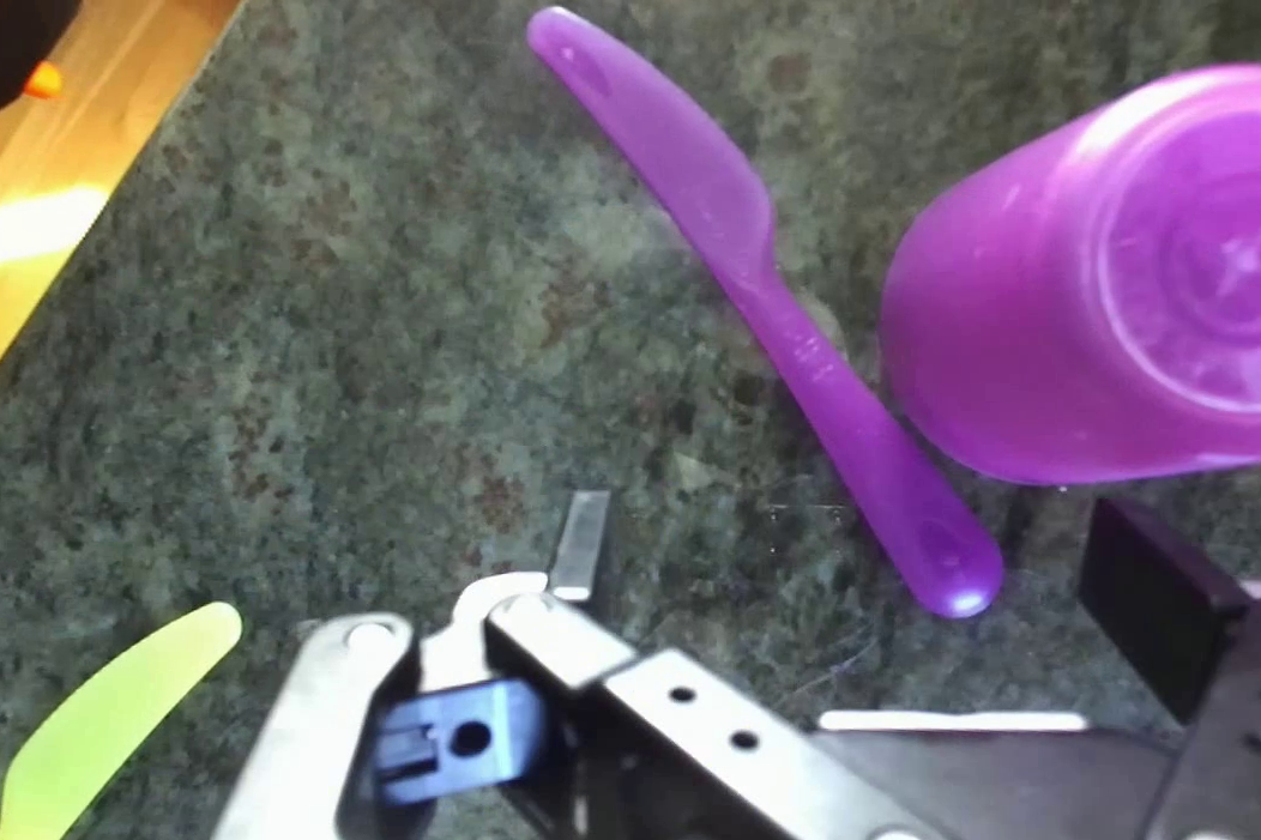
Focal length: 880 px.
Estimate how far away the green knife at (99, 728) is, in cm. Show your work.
Real size ≈ 2.2 cm
Endpoints: (66, 699), (130, 755)
Size in pixels = sqrt((130 - 66)^2 + (755 - 699)^2) = 85 px
Depth = focal length * real size / size in pixels = 880 * 2.2 / 85 = 22.8 cm
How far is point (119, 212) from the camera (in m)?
0.220
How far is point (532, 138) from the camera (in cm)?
21.2
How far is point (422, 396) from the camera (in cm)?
21.5
